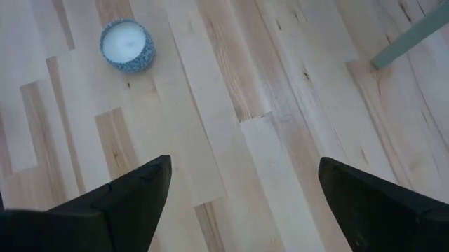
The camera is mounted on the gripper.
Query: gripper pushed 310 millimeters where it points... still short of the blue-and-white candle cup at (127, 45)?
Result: no
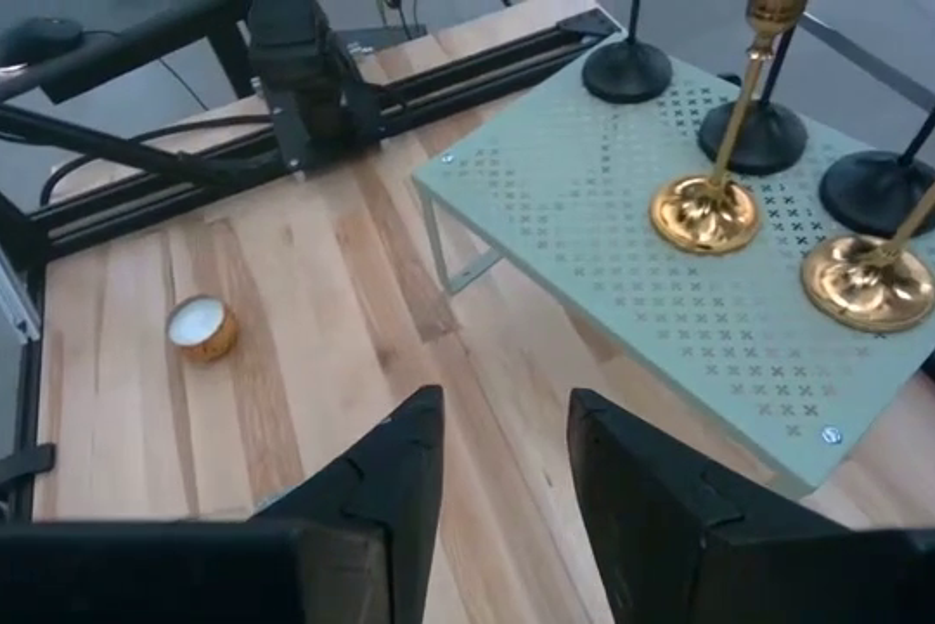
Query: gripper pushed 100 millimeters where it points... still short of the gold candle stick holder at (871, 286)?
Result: yes
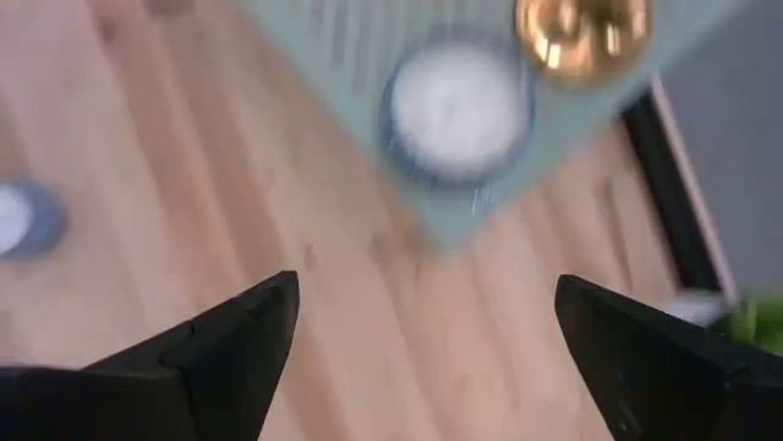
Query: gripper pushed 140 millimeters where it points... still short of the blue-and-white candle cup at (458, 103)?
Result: no
